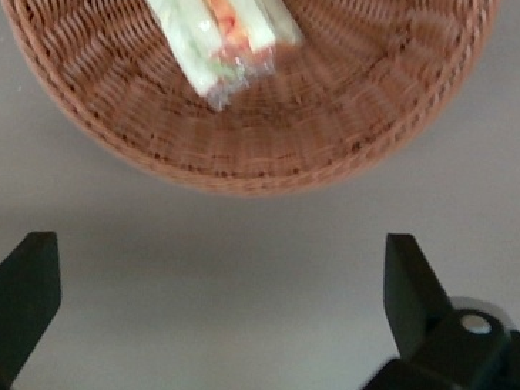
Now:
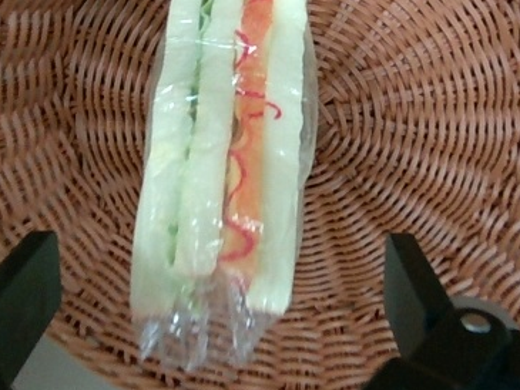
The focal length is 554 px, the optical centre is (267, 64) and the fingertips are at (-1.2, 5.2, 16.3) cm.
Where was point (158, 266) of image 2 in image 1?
[196, 63]
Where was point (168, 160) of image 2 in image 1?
[170, 16]
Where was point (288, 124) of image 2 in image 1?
out of view
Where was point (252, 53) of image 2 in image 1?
out of view
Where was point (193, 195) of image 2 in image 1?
[192, 21]
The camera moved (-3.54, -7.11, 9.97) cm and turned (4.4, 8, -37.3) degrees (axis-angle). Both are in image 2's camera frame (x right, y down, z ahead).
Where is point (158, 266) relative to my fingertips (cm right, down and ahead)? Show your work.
Match in image 1: (196, 63)
Lens distortion: small
With the camera's turn undone = (196, 63) rotated by (-4.4, -8, 37.3) degrees = (123, 34)
Parallax in y = 34 - 266 = -232 px
Pixels from centre = 34 - 64 = -30 px
Depth = (focal length × move down - pixels from centre × move ahead) / parallax = (554 × (-7.11) - (-30) × 9.97) / (-232) = (-3938.94 - (-299.1)) / (-232) = -3639.84 / (-232) = 15.7 cm
Right of the camera = (x - centre x) × depth / focal length = (158 - 267) × 15.7 / 554 = -3.1 cm
Down from the camera = (y - centre y) × depth / focal length = (266 - 64) × 15.7 / 554 = 5.7 cm
Offset = (right, down, depth) - fingertips = (-3.1, 5.7, 15.7) - (-1.2, 5.2, 16.3) = (-1.9, 0.5, -0.6) cm
Between the fingers? yes
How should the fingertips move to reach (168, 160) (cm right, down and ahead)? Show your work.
Match in image 1: (170, 16)
Lens distortion: small
With the camera's turn undone = (170, 16) rotated by (-4.4, -8, 37.3) degrees = (132, -20)
Parallax in y = -20 - 160 = -180 px
Pixels from centre = -20 - 64 = -84 px
Depth = (focal length × move down - pixels from centre × move ahead) / parallax = (554 × (-7.11) - (-84) × 9.97) / (-180) = (-3938.94 - (-837.48)) / (-180) = -3101.46 / (-180) = 17.2 cm
Right of the camera = (x - centre x) × depth / focal length = (168 - 267) × 17.2 / 554 = -3.1 cm
Down from the camera = (y - centre y) × depth / focal length = (160 - 64) × 17.2 / 554 = 3.0 cm
Offset = (right, down, depth) - fingertips = (-3.1, 3.0, 17.2) - (-1.2, 5.2, 16.3) = (-1.9, -2.2, 0.9) cm
Between the fingers? no
